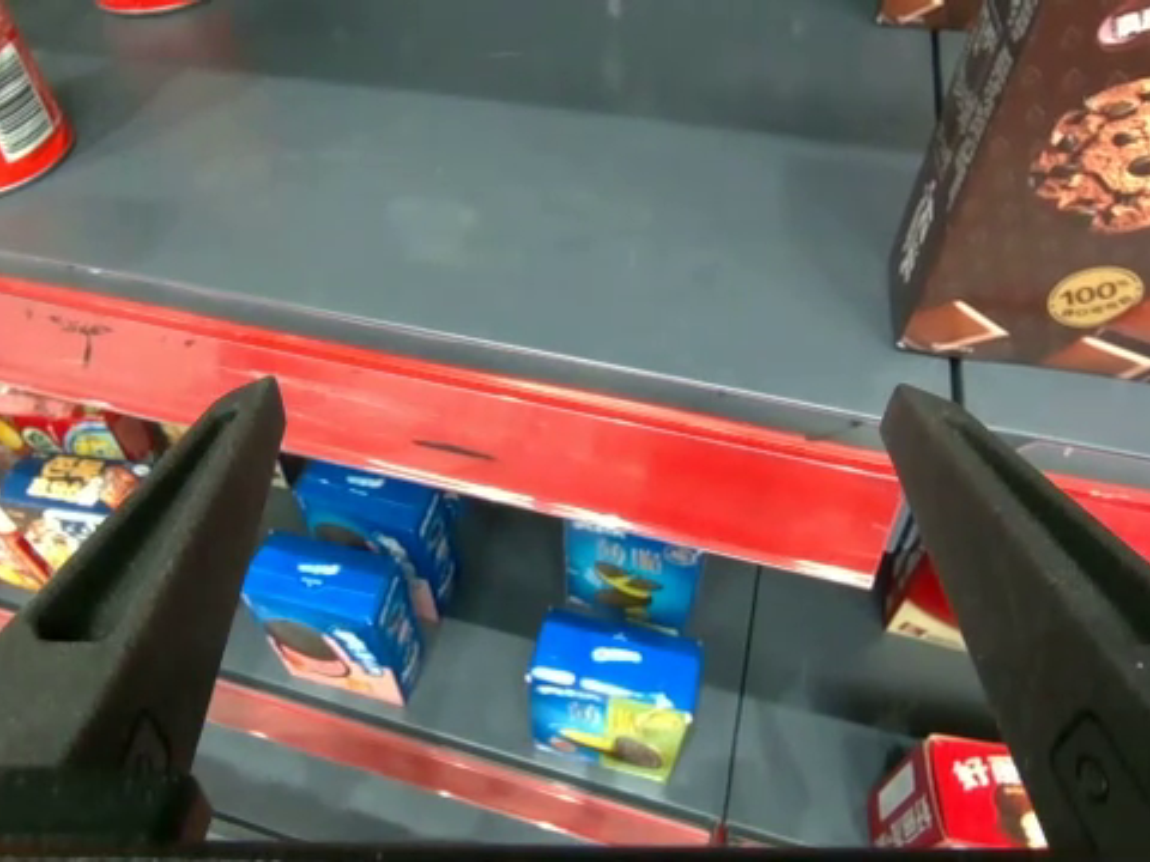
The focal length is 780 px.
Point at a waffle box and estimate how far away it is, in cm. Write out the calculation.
Location: (614, 678)
Edge pixels: (528, 673), (691, 714)
Apparent size = sqrt((691 - 528)^2 + (714 - 673)^2) = 168 px
Physical size: about 9.4 cm
Depth = focal length * physical size / apparent size = 780 * 9.4 / 168 = 43.6 cm
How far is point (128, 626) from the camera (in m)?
0.07
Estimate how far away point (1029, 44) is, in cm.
15.4
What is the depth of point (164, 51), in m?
0.38
